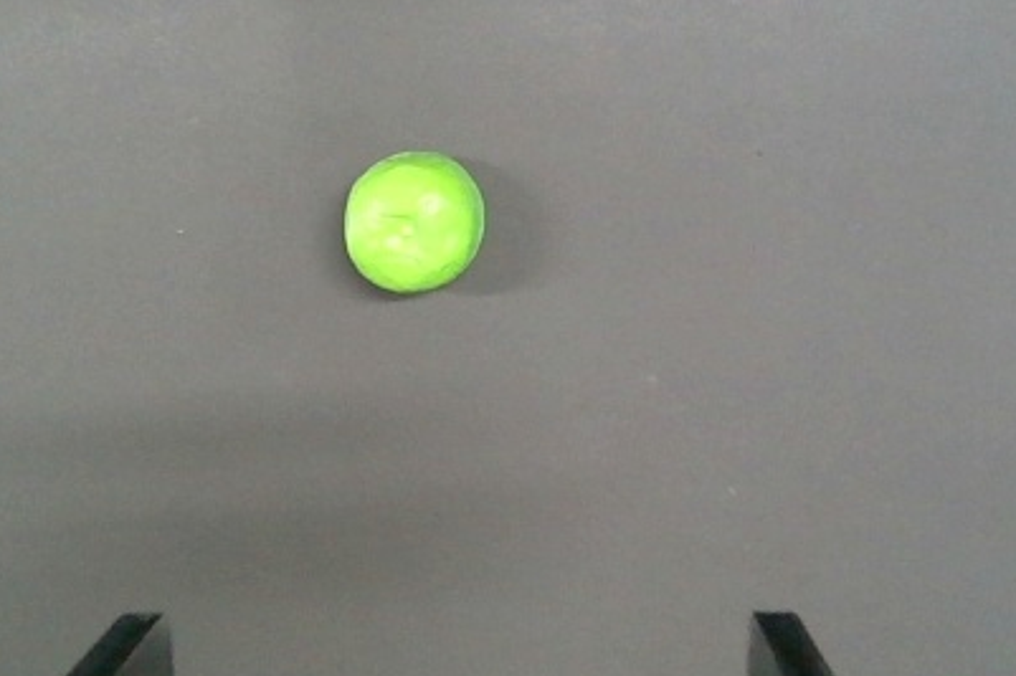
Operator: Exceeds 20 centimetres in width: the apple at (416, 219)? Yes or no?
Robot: no
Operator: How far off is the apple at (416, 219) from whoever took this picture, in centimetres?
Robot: around 50.2 centimetres
